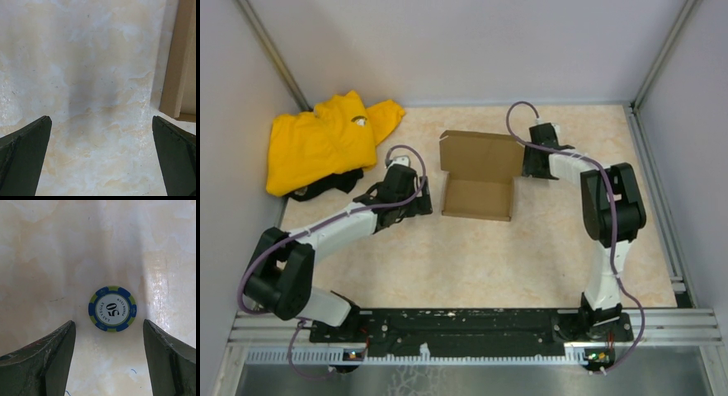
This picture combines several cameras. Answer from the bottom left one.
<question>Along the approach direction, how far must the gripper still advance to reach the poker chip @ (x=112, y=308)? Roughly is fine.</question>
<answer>0.01 meters</answer>
